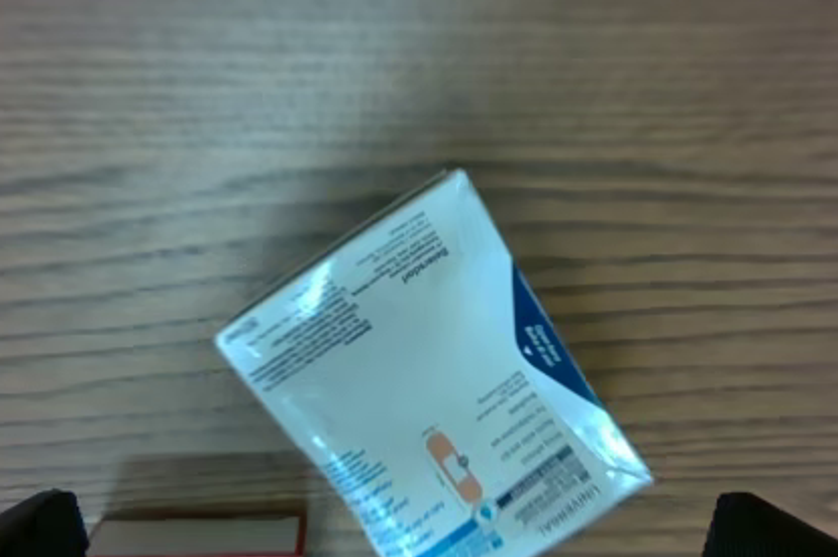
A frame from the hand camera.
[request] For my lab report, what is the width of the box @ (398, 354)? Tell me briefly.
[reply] To grasp the box @ (398, 354), the gripper must open about 73 millimeters.
